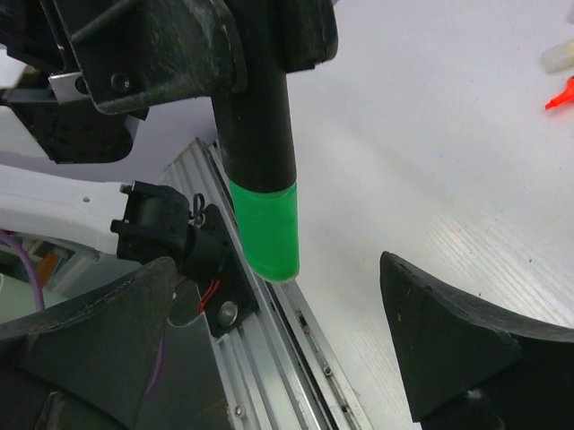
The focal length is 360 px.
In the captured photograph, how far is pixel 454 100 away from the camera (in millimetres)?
369

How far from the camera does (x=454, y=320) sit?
0.08m

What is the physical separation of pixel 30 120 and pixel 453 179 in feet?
1.11

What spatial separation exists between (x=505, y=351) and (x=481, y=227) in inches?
10.54

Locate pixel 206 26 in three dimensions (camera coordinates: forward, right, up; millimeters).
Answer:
(61, -14, 33)

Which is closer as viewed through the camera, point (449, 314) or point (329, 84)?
point (449, 314)

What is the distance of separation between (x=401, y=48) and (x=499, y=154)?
0.696 ft

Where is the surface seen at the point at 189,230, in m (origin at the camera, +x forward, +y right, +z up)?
(0.411, -0.115, -0.015)

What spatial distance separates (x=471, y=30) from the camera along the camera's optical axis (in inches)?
15.59

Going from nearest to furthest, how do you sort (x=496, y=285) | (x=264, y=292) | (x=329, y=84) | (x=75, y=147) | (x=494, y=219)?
(x=75, y=147), (x=496, y=285), (x=494, y=219), (x=264, y=292), (x=329, y=84)

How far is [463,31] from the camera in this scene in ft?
1.32

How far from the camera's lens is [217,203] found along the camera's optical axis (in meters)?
0.53

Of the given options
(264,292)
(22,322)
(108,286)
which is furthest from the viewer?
(264,292)

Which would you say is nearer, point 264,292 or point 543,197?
point 543,197

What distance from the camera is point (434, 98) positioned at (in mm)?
385

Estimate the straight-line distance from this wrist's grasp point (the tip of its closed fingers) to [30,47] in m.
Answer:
0.18

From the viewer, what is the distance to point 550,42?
334 mm

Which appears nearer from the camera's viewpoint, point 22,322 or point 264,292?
point 22,322

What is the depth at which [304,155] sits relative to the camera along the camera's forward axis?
1.542 ft

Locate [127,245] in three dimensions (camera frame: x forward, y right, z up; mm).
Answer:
(349, -159, -27)

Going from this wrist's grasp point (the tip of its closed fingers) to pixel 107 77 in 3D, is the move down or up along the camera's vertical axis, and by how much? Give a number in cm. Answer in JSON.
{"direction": "up", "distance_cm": 6.4}

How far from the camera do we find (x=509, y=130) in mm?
320

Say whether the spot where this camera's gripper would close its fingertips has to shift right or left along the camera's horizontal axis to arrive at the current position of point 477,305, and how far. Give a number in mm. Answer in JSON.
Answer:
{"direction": "right", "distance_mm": 54}

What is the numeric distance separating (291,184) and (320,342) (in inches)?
11.23

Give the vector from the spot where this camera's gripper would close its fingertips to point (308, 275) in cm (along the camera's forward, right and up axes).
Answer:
(23.3, 2.6, -4.3)

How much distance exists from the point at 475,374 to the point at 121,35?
0.427ft

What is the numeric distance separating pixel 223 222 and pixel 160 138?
0.26 metres
